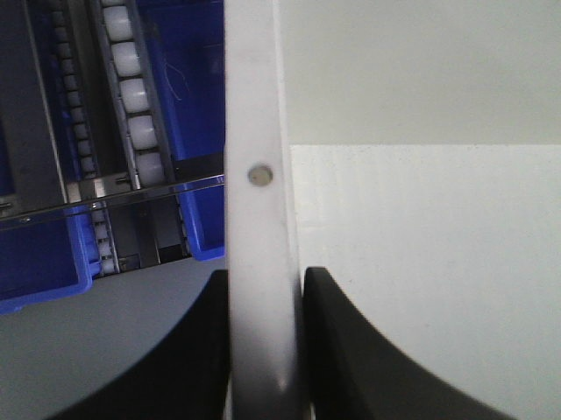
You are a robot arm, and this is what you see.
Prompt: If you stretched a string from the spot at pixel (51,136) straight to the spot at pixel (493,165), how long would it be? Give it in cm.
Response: 37.6

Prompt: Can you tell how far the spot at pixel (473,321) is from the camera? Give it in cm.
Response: 31.8

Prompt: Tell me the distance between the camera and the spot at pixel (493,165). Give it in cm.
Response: 36.1

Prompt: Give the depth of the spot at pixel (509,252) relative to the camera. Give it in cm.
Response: 34.0

